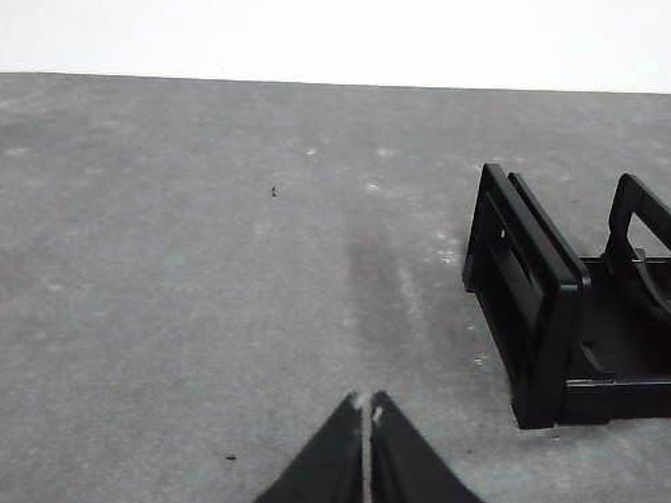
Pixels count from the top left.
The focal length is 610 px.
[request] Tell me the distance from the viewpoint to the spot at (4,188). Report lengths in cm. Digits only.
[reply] 46.1
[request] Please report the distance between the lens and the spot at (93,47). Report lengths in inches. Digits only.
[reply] 27.0
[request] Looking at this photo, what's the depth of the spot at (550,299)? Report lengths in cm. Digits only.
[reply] 23.9
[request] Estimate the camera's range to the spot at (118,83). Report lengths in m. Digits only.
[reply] 0.683
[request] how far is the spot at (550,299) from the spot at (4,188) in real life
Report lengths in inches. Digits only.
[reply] 15.7
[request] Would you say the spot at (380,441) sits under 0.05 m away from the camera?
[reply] No.
